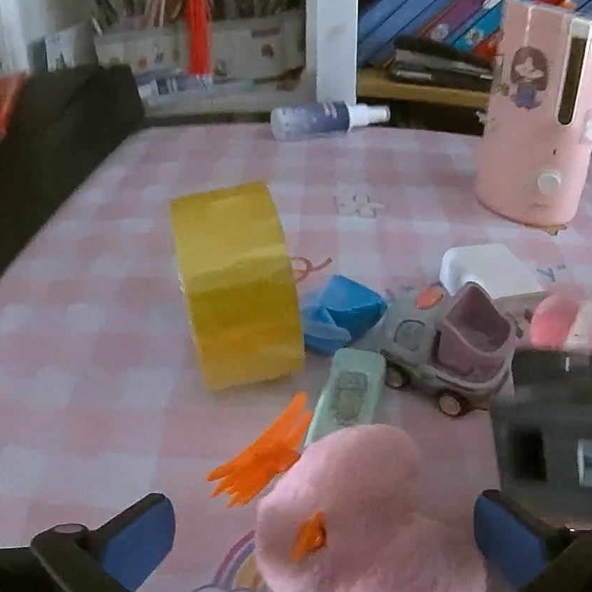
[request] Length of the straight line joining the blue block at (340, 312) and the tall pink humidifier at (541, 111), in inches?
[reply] Around 8.3 in.
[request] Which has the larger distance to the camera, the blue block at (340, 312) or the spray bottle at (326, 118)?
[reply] The spray bottle.
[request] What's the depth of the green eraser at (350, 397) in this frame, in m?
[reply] Around 0.220 m.
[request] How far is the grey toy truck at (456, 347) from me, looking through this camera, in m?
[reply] Around 0.218 m.
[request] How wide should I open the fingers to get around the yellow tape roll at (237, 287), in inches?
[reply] Around 1.7 in.
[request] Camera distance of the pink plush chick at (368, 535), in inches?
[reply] Around 5.8 in.
